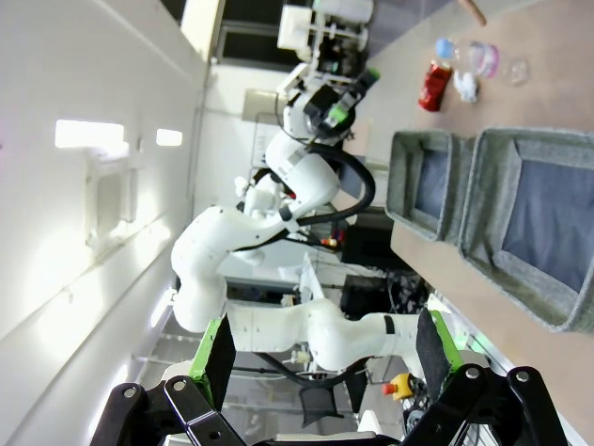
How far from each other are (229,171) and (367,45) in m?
2.856

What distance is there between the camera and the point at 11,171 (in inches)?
55.36

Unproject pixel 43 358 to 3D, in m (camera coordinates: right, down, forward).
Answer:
(-1.646, 0.867, 1.680)

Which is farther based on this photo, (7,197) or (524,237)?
(7,197)

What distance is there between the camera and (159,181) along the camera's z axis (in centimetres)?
381.3

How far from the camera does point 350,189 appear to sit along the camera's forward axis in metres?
2.030

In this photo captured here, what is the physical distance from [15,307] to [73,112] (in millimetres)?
1328

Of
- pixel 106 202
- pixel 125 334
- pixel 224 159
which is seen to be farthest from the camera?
pixel 224 159

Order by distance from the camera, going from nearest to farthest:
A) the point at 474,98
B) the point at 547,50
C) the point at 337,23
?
the point at 547,50, the point at 474,98, the point at 337,23

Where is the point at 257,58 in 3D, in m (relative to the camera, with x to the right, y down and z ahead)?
(-0.616, -2.550, 4.935)

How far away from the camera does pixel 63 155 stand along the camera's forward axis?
190.2 cm

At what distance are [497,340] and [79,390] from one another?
9.426ft

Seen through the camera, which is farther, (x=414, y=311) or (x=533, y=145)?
(x=414, y=311)

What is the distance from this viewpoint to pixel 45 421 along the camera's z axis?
1610 millimetres

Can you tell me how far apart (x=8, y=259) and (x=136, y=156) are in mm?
1895

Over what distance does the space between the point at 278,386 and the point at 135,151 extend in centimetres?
282.5

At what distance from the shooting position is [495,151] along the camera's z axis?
1.632 ft

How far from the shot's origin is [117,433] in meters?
0.071

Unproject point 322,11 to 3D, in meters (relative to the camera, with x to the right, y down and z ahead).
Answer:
(0.352, -2.876, 4.092)

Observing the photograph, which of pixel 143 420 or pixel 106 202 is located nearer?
pixel 143 420

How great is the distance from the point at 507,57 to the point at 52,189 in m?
2.347

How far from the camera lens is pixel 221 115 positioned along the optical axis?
16.829ft

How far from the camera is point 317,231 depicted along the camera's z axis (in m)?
2.279
